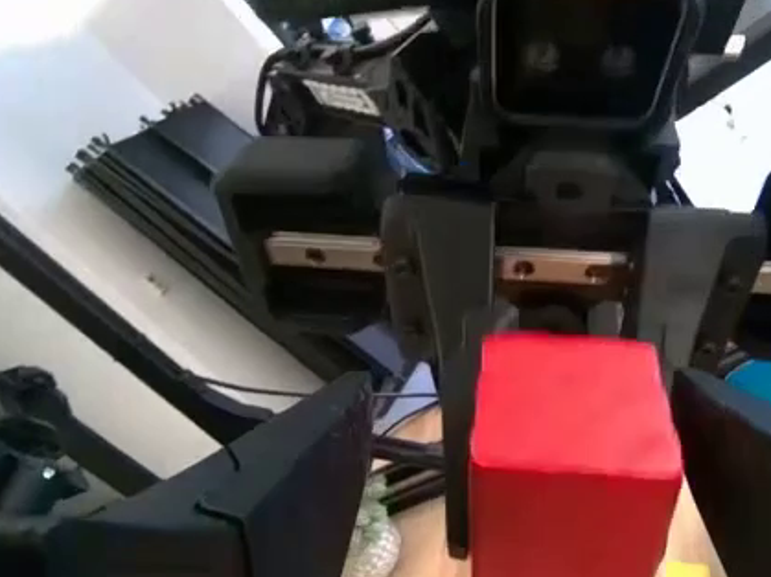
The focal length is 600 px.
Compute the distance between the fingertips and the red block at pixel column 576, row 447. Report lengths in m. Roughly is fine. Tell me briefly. Distance is 0.02 m.
